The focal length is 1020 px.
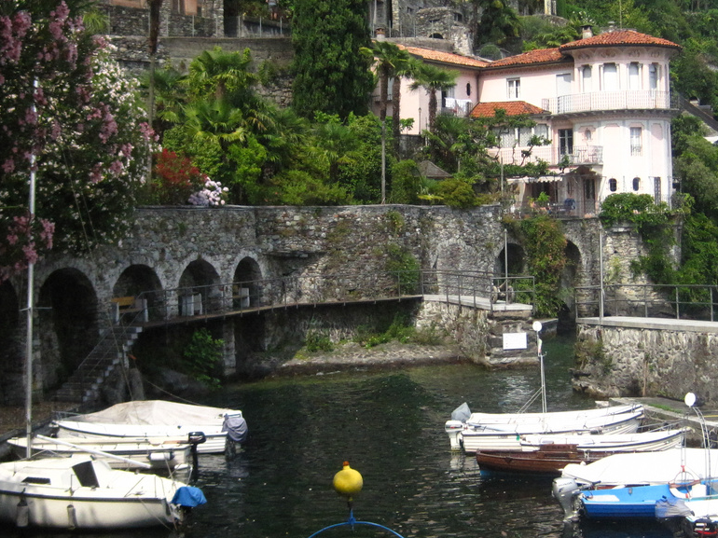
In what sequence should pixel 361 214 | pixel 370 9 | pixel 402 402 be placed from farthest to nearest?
pixel 370 9
pixel 361 214
pixel 402 402

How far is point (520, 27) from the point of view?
7211 cm

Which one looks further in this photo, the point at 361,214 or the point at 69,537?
the point at 361,214

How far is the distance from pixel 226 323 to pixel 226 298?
2.98 feet

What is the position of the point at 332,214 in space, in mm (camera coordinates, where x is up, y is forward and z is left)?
(2295, 43438, 1101)

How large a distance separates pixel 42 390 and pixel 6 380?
1.45 m

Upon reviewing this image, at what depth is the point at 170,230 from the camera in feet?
118

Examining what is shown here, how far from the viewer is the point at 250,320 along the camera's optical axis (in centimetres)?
4159

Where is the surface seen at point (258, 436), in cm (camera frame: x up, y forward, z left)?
(-458, 2833, 272)

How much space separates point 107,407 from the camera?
28.4 m

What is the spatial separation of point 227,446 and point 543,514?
30.1 feet

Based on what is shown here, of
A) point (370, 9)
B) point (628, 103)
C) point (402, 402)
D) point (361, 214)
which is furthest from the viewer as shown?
point (370, 9)

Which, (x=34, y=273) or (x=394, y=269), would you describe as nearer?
(x=34, y=273)

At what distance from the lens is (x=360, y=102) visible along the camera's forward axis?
50459 mm

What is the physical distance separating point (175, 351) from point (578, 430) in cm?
1734

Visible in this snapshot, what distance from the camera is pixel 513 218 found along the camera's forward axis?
48.7 metres

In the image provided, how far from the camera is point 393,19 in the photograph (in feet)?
216

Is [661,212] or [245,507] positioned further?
[661,212]

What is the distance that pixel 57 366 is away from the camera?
32.4m

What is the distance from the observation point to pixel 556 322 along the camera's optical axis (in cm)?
4774

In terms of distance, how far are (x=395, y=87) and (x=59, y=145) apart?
1113 inches

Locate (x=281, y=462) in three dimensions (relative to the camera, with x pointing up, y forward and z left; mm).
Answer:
(-4693, 25087, 1868)

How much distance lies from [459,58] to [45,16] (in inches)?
1784
